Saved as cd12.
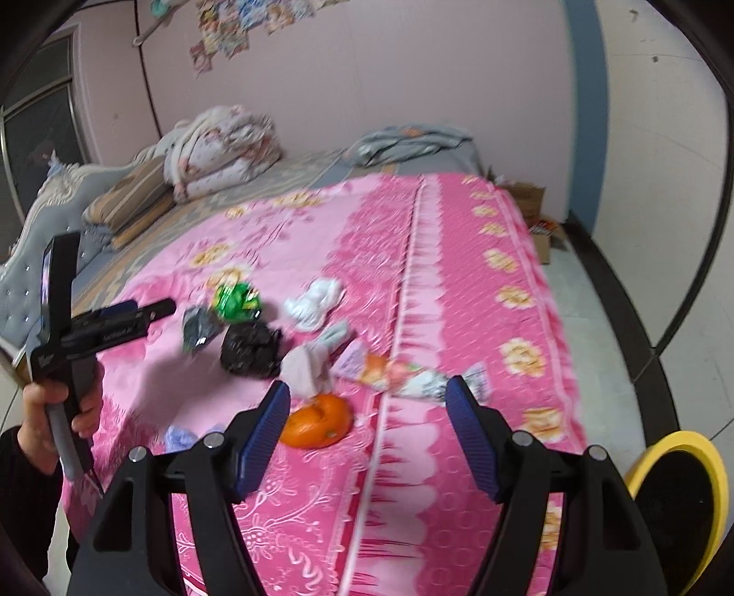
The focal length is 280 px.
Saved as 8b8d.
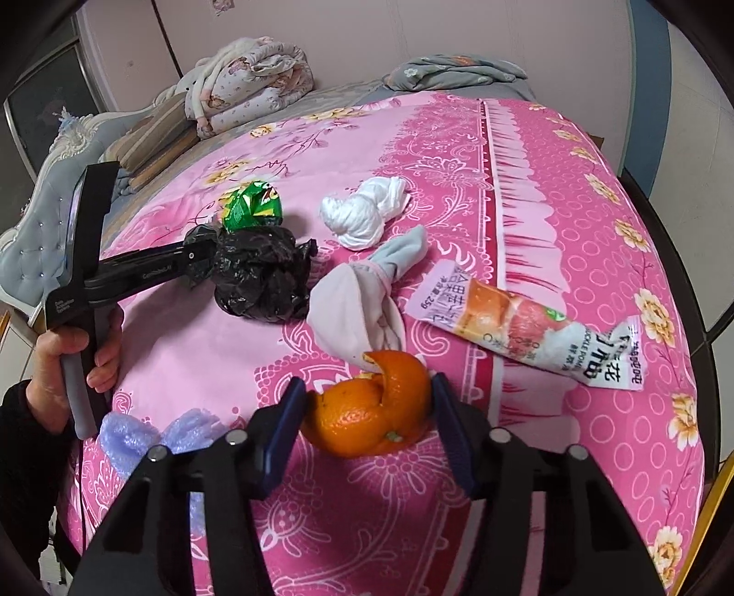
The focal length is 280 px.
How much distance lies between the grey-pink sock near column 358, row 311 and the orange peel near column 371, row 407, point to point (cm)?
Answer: 4.2
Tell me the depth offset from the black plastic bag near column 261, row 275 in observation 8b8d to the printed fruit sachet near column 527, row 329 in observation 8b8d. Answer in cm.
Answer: -3.5
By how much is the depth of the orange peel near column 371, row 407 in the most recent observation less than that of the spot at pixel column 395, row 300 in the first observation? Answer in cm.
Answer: 23.5
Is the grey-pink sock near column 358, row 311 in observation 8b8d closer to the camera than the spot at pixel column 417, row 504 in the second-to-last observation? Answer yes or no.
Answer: yes
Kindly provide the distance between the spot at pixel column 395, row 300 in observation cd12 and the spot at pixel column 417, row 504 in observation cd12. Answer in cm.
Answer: 22.9
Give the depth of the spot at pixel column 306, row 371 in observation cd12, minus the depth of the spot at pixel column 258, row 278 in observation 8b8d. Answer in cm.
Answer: 8.4
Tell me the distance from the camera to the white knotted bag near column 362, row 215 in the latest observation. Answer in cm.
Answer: 18.6
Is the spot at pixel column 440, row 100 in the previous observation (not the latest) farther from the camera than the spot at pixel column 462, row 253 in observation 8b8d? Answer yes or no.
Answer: yes
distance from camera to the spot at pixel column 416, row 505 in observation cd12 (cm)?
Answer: 16.3
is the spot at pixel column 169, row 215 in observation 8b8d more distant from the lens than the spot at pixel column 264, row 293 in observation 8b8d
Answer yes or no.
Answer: yes
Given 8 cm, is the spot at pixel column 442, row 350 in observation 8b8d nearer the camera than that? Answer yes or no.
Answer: no
